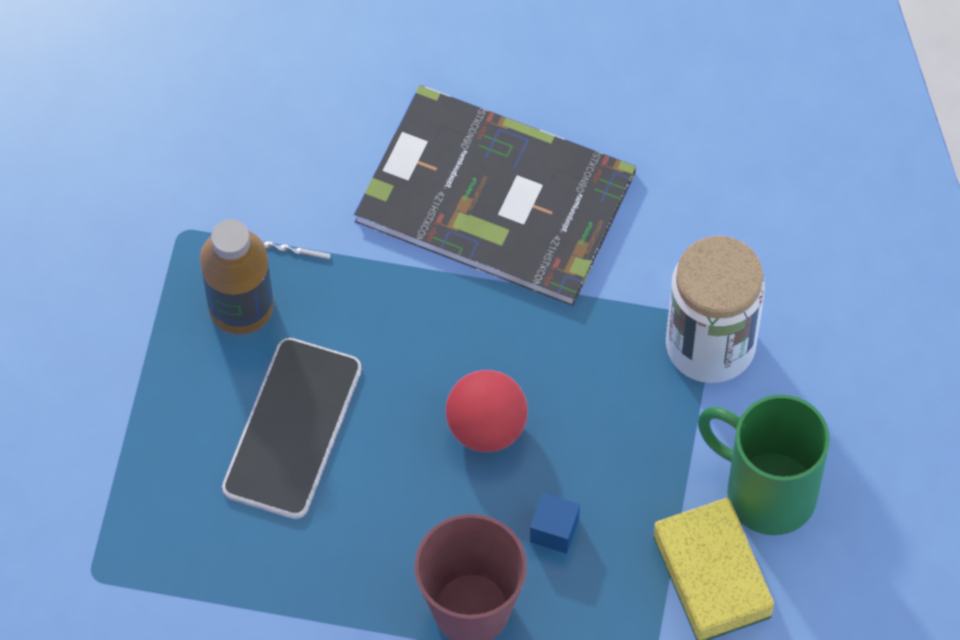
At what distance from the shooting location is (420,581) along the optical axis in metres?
2.634

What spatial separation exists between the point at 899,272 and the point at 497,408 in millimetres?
377

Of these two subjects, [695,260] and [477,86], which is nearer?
[695,260]

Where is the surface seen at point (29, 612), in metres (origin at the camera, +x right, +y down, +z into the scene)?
(-0.362, 0.235, 2.724)

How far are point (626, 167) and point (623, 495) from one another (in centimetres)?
29.6

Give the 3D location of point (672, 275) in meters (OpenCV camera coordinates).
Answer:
(0.162, -0.037, 2.853)

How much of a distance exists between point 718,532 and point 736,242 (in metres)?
0.233

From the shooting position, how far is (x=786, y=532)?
2748mm

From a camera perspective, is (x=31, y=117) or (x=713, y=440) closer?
(x=713, y=440)

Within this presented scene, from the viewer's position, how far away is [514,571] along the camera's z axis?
105.32 inches

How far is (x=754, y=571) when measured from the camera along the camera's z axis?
2.703 meters

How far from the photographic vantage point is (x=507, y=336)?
9.282 feet

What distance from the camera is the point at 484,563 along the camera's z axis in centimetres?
271.3

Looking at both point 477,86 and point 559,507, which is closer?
point 559,507

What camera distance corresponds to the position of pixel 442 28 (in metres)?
2.960

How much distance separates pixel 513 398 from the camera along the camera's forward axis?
8.989ft

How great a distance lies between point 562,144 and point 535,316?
0.158 m
